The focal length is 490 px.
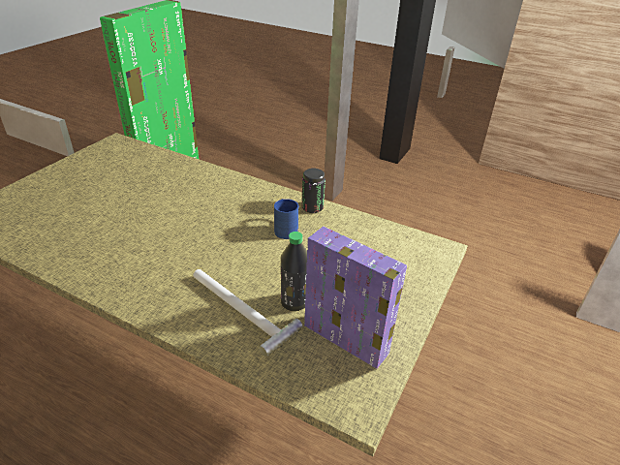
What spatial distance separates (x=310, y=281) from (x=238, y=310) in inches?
8.37

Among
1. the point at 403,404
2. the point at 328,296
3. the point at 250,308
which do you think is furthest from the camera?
the point at 403,404

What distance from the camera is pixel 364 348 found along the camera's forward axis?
102.1 centimetres

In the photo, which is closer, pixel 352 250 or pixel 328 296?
pixel 352 250

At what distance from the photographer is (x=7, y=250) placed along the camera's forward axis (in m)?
1.30

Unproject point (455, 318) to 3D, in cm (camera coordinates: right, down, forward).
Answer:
(64.4, 37.9, 214.8)

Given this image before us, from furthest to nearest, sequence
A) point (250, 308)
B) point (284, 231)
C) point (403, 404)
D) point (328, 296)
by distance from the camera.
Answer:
point (403, 404), point (284, 231), point (250, 308), point (328, 296)

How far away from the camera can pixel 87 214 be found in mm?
1440

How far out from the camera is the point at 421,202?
2.88m

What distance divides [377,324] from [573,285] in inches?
70.68

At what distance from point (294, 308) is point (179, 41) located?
1851 millimetres

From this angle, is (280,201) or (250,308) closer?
(250,308)

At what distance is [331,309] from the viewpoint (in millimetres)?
1027

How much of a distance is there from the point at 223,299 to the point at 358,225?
1.589ft

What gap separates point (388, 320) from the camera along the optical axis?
3.135 ft

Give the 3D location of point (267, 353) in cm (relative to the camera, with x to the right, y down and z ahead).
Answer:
(-9.0, 25.6, 103.2)

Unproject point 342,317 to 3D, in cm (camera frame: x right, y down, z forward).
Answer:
(6.8, 17.7, 101.7)

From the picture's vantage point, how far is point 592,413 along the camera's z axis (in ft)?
5.87

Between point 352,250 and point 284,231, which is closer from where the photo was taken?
point 352,250

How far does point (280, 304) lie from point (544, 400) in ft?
4.08

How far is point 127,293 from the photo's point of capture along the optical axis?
1.19 metres

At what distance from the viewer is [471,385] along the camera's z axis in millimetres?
1870

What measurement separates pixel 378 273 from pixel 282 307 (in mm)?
349
